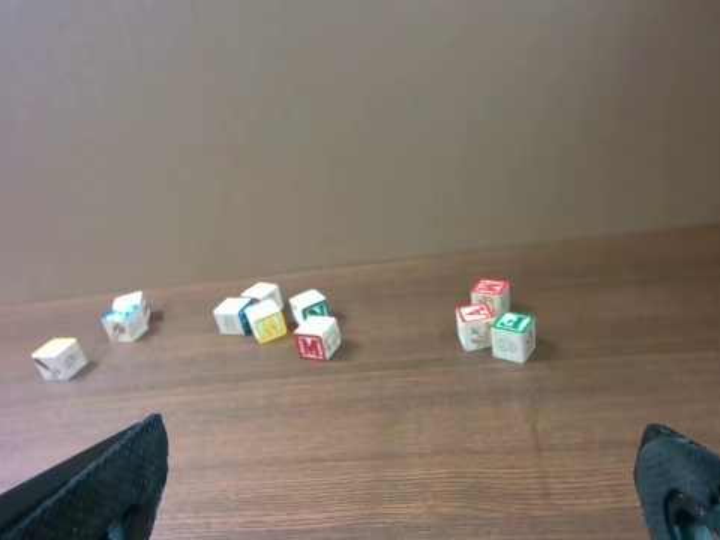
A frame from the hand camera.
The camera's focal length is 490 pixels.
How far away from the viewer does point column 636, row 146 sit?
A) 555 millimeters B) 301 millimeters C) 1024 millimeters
A
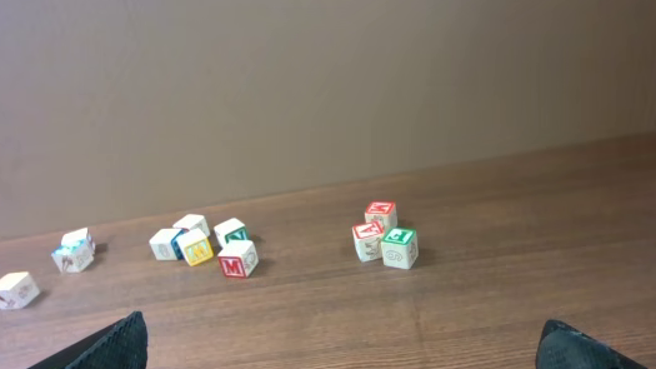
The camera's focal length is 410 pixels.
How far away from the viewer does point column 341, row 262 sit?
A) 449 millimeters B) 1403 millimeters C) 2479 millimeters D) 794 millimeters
A
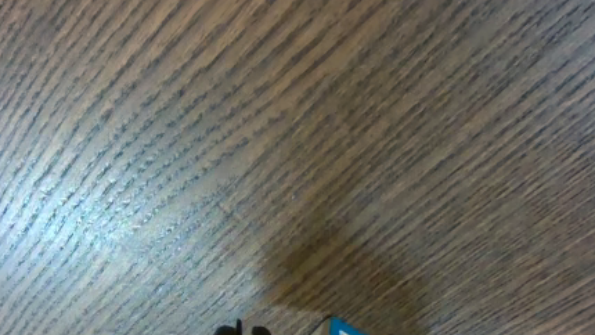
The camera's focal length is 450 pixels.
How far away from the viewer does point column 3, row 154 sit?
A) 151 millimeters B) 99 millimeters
B
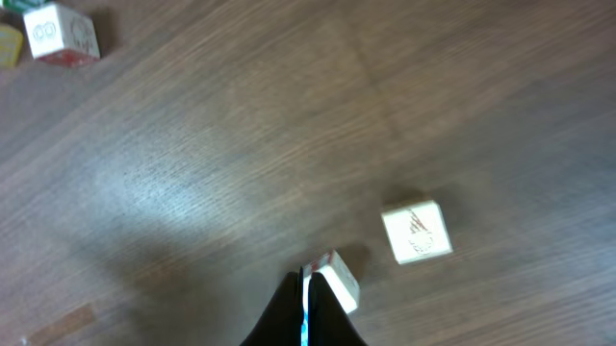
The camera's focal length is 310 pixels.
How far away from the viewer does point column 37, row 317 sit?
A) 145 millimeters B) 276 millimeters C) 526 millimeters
B
